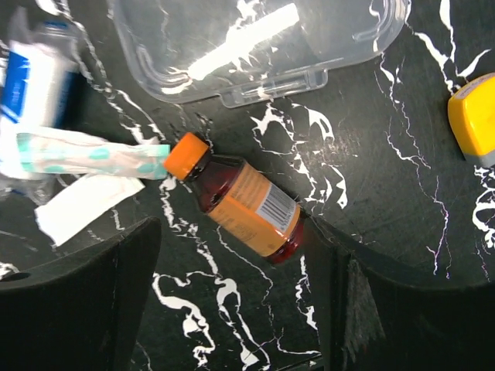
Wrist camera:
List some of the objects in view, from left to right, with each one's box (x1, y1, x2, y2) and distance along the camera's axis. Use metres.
- blue white plastic package: [0, 8, 80, 204]; 0.171 m
- white paper piece: [35, 175, 144, 247]; 0.217 m
- clear plastic container: [108, 0, 408, 107]; 0.197 m
- brown bottle: [164, 133, 305, 264]; 0.181 m
- yellow tape measure: [448, 73, 495, 167]; 0.192 m

